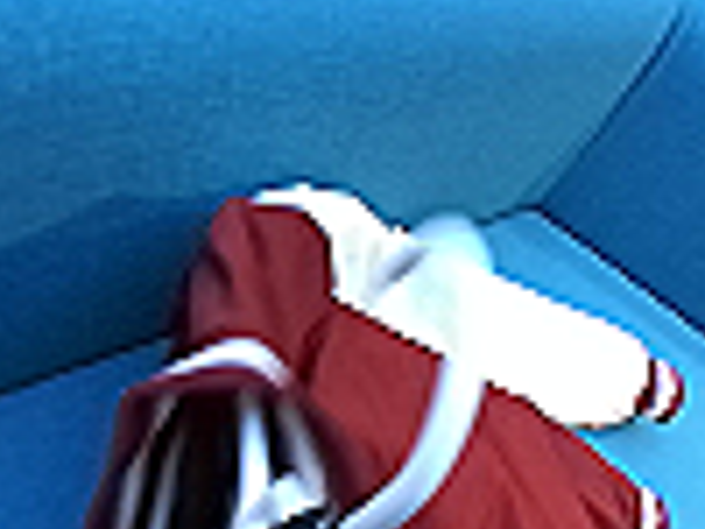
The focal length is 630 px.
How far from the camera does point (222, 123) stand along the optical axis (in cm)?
39.1

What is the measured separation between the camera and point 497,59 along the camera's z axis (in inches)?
20.53

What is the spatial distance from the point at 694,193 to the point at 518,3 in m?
0.401

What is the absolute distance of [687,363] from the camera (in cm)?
77.2

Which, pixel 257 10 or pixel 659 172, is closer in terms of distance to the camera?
pixel 257 10

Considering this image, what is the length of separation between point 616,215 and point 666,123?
0.134 metres

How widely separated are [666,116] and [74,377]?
67.4cm

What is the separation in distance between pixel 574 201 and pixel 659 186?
0.107 meters

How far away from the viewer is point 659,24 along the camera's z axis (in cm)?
66.1

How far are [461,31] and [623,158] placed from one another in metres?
0.389

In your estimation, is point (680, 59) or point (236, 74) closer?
point (236, 74)

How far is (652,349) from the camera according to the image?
765 millimetres

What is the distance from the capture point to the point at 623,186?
2.558 feet

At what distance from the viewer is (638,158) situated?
0.756 meters

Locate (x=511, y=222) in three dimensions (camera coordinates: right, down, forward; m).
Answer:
(0.204, -0.054, 0.794)

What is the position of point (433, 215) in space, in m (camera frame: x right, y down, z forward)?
(0.087, -0.052, 0.662)

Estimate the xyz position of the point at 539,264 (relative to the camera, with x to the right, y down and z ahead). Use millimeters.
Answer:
(234, 0, 768)

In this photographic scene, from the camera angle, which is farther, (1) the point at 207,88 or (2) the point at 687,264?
(2) the point at 687,264

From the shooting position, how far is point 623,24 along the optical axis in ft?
2.032

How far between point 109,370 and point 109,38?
266mm

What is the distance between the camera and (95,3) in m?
0.305
